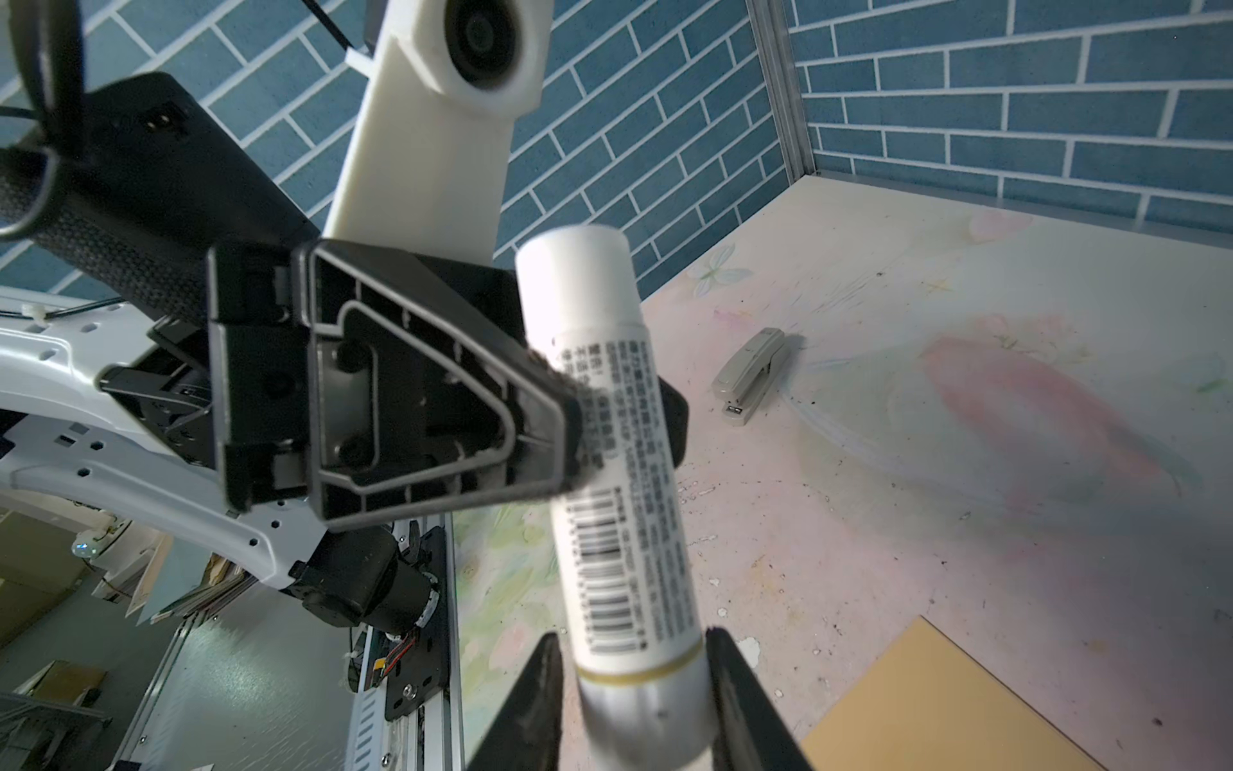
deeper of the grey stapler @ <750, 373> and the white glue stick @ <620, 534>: the grey stapler
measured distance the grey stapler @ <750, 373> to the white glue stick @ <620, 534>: 38 cm
